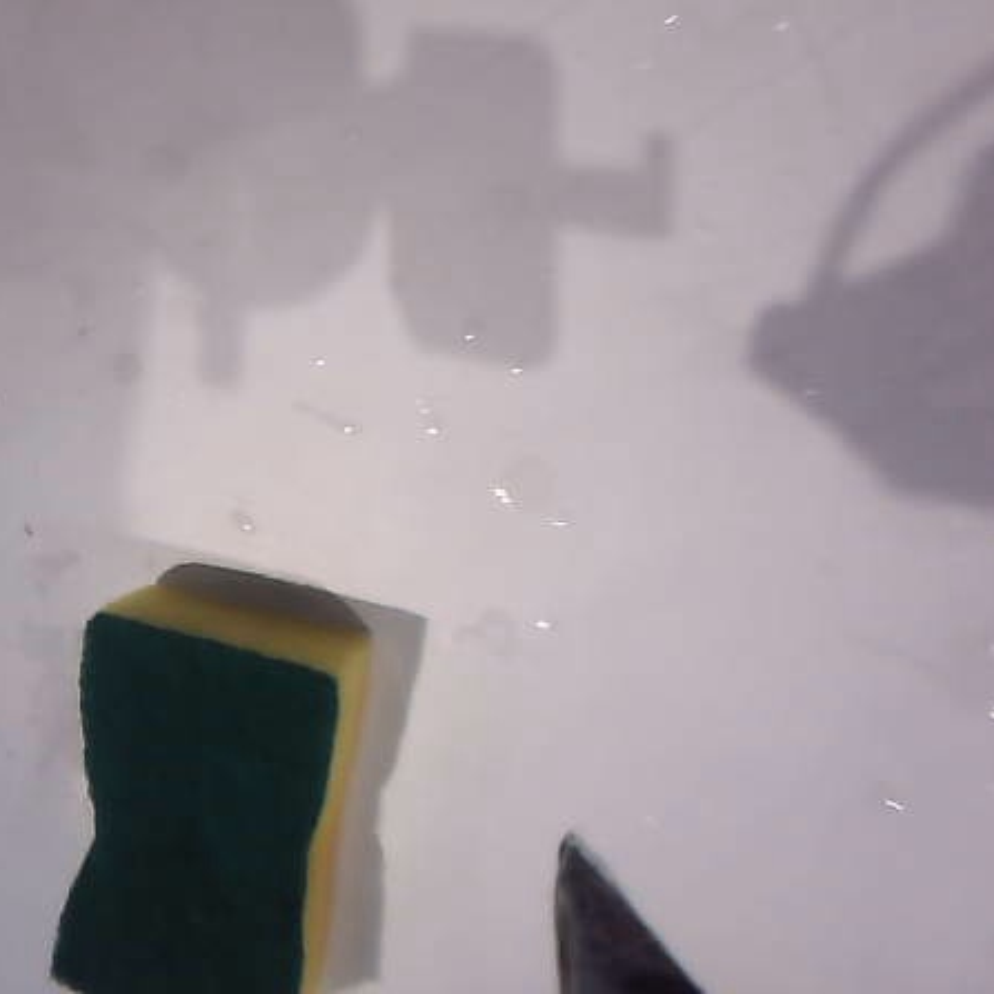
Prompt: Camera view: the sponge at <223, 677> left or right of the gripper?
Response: I'm going with left.

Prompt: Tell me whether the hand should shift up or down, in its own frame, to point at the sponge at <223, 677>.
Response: It's down.

